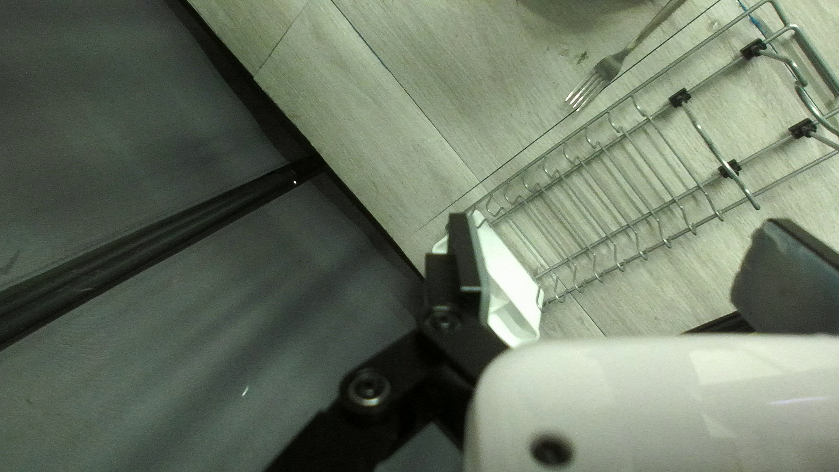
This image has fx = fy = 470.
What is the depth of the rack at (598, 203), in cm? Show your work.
Physical span ≈ 16.5 cm
Edges: (621, 98), (708, 221)
Span in the image = √((708 − 621)² + (221 − 98)²) = 151 px
Distance = focal length × physical span / span in the image = 470 × 16.5 / 151 = 51.4 cm
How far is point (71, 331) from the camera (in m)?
0.405
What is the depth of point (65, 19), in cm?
55.1
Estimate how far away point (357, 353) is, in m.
0.581
